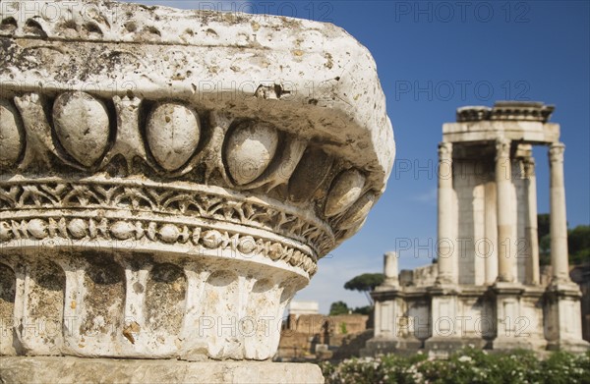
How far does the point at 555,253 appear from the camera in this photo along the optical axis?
23.0m

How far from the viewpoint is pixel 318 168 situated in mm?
1803

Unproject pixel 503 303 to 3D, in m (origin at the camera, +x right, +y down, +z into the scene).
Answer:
(6.05, 3.25, 21.36)

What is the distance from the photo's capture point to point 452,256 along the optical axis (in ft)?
76.5

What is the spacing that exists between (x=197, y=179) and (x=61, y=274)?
40cm

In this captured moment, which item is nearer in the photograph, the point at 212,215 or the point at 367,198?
the point at 212,215

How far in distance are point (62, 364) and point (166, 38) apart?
0.74 meters

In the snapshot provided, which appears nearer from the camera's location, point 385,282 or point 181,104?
point 181,104

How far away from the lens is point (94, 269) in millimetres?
1707

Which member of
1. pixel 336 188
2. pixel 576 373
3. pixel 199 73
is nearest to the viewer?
pixel 199 73

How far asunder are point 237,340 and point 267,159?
46 cm

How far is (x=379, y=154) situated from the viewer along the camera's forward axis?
1.86 meters

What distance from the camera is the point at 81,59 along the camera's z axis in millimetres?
1567

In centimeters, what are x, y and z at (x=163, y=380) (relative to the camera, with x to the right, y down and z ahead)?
(-28, 41, 158)

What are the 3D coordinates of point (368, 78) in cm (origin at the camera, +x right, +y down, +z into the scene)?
(17, -26, 170)

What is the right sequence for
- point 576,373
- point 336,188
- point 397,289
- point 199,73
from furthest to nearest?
point 397,289, point 576,373, point 336,188, point 199,73

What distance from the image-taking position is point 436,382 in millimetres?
13641

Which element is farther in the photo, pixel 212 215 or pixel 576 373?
pixel 576 373

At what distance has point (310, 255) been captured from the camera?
80.4 inches

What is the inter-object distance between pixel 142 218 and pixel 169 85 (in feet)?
1.00

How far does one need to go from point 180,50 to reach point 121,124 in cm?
20

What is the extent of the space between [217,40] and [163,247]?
1.56 ft

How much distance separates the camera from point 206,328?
1731 millimetres
